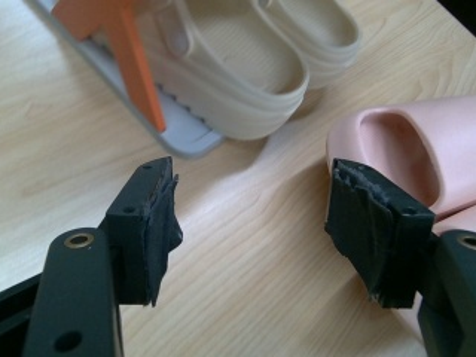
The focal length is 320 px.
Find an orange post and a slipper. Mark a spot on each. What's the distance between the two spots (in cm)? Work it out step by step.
Orange post: pixel (85, 17), depth ≈ 23.5 cm
Slipper: pixel (216, 85), depth ≈ 23.5 cm
Gap in the image plane ≈ 10.8 cm
Depth gap = 23.5 - 23.5 = 0.0 cm
Total distance = √(gap in the image plane² + depth gap²) = √(10.8² + 0.0²) = 10.8 cm
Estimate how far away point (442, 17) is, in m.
0.504
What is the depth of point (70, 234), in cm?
7.3
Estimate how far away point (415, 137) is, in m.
0.238
